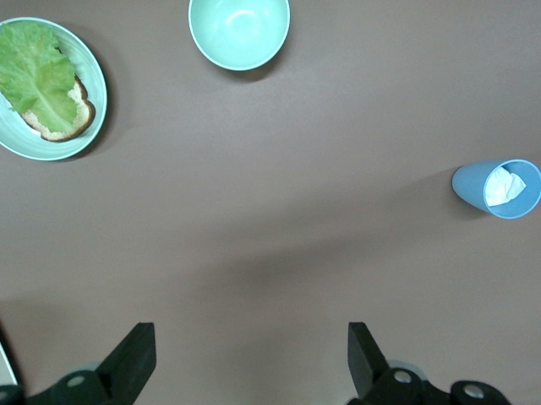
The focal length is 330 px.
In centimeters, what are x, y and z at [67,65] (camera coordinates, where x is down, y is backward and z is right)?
(-20.5, -47.1, -29.9)

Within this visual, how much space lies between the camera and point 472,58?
0.489m

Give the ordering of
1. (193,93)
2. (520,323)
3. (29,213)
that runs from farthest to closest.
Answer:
(520,323) → (29,213) → (193,93)

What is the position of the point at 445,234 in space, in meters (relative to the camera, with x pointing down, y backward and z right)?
(0.046, -0.539, 0.286)

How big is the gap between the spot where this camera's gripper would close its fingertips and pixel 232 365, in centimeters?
48.0

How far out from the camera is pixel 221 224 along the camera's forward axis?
536 millimetres

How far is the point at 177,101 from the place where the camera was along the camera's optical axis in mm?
500

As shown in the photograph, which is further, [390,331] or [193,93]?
[390,331]

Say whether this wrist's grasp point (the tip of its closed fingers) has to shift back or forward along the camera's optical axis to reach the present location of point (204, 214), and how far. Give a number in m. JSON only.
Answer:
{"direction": "forward", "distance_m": 0.368}

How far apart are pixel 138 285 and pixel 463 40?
25.36 inches

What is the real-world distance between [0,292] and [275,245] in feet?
1.570

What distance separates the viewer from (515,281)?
1.818 ft

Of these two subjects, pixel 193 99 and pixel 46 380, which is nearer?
pixel 193 99

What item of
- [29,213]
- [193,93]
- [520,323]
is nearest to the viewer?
[193,93]

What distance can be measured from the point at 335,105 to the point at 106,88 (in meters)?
0.349

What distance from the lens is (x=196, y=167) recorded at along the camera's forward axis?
518 mm

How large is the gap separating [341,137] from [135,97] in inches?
12.73

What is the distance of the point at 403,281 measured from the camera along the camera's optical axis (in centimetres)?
55.4

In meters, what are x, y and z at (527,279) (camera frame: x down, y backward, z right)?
(0.126, -0.554, 0.433)

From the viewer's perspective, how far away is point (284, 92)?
49.7 centimetres

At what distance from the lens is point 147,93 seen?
0.498 metres

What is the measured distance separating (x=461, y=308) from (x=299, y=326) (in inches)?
11.15

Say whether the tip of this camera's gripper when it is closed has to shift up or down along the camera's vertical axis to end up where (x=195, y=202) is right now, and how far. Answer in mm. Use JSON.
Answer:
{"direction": "up", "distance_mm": 67}

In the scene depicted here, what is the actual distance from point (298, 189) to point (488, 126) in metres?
0.311

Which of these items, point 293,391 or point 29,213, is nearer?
point 29,213

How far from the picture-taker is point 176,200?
1.733 feet

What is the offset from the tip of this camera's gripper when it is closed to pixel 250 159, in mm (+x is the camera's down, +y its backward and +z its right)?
(-136, -352, -25)
